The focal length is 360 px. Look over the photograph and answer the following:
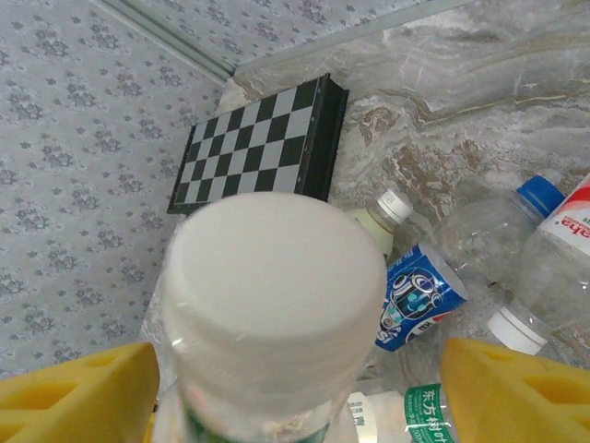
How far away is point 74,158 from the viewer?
0.637m

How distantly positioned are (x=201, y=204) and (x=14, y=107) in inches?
13.35

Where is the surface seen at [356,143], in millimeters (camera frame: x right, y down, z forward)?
(73, -95, 436)

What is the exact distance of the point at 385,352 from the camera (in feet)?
1.091

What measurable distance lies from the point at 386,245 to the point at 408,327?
80 millimetres

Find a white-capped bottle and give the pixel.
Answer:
(277,286)

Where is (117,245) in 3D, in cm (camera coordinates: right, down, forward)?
(-35.1, 4.5, 70.4)

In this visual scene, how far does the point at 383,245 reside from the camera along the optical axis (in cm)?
33.0

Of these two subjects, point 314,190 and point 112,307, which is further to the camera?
point 112,307

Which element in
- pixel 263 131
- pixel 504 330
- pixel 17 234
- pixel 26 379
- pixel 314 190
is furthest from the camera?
pixel 17 234

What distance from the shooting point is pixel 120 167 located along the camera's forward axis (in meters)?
0.689

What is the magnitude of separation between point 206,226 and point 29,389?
46 millimetres

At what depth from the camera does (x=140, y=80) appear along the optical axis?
692 mm

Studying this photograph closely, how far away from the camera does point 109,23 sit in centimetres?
64.3

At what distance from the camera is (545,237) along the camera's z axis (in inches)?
8.71

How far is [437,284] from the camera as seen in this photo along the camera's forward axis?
262 millimetres

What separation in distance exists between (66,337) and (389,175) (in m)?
0.654

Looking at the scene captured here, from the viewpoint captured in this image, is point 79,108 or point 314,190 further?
point 79,108
